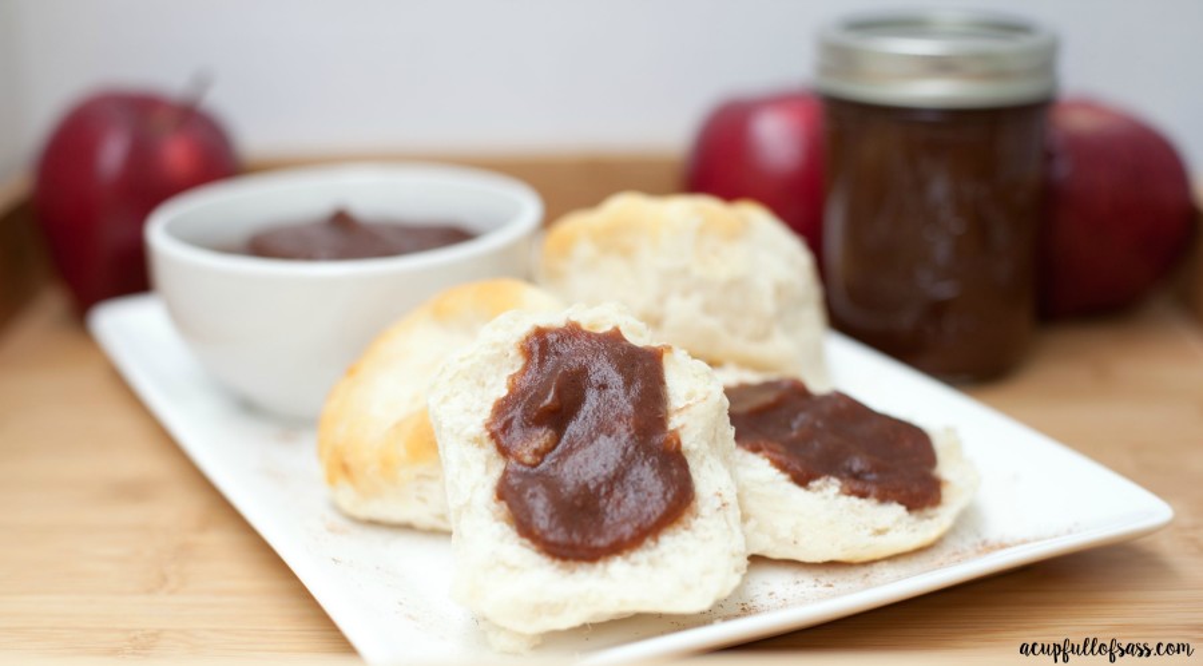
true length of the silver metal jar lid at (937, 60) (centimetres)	6.6
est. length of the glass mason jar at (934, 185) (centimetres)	10.6
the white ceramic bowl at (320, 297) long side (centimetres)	10.8
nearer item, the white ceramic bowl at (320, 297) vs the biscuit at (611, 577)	biscuit
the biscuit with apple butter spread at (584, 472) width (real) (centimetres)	6.9
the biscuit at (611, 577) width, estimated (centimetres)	7.3
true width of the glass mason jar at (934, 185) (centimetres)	6.3
